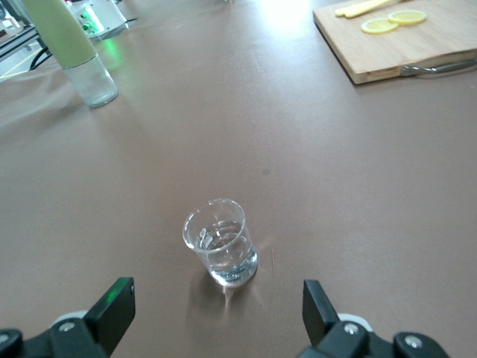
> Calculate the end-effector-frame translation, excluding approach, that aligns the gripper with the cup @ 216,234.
0.3 inches left, then 0.1 inches up.
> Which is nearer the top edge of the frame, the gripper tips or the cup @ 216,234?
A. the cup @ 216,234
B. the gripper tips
A. the cup @ 216,234
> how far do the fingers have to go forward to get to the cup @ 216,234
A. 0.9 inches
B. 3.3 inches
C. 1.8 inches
B. 3.3 inches
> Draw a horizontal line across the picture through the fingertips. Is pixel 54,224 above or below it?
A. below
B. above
B. above
